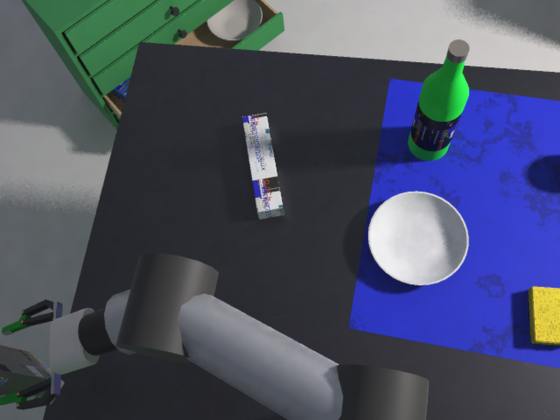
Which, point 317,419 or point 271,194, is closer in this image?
point 317,419

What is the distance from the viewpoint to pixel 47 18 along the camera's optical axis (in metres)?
1.68

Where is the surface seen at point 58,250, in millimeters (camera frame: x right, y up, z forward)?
(-720, -132, 2036)

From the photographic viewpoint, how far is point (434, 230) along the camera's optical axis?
112.9 cm

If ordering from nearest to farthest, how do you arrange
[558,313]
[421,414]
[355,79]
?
[421,414]
[558,313]
[355,79]

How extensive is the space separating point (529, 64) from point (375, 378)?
1823 millimetres

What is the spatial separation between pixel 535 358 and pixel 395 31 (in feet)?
4.93

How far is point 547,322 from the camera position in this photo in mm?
1036

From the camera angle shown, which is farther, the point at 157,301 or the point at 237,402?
the point at 237,402

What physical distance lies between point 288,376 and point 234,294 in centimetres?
43.8

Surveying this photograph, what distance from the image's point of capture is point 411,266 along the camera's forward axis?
43.64 inches

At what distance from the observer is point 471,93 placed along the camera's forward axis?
1.23 meters

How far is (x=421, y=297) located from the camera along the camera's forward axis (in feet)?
3.58

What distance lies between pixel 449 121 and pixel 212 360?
57.9cm

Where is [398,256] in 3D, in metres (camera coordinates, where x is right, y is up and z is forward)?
(0.211, -0.083, 1.116)

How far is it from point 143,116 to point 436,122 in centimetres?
57.8

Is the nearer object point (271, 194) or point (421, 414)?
point (421, 414)

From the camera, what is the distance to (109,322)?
2.569ft

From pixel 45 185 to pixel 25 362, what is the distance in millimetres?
1293

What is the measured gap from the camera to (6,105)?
225.4 centimetres

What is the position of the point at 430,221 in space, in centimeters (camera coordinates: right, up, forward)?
(27.3, -2.1, 113.6)

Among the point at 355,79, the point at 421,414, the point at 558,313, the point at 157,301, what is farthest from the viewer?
the point at 355,79

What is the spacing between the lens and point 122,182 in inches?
47.78
